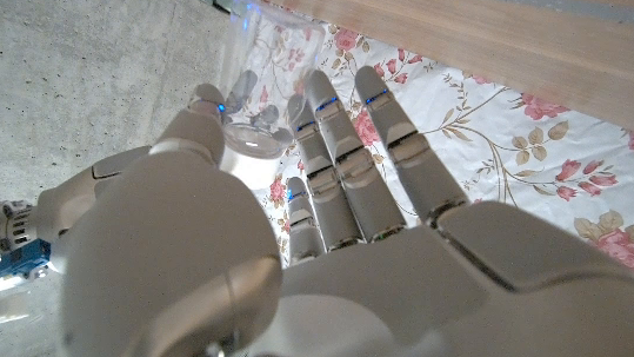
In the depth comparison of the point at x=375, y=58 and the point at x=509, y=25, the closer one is the point at x=509, y=25.
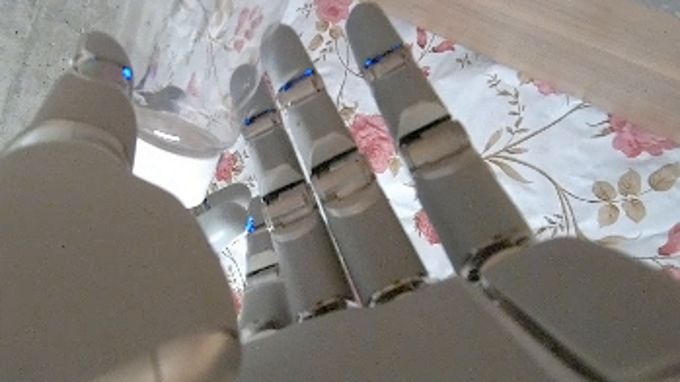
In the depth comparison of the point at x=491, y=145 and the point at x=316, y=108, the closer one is the point at x=316, y=108.
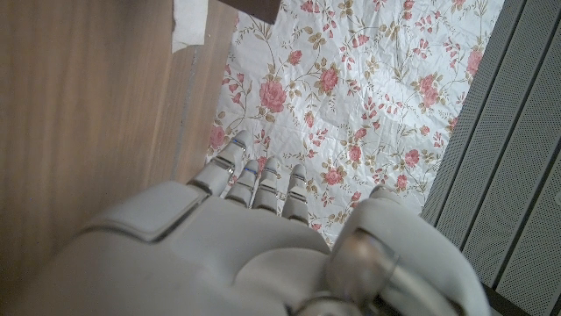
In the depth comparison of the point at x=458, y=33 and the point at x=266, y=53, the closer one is the point at x=266, y=53.
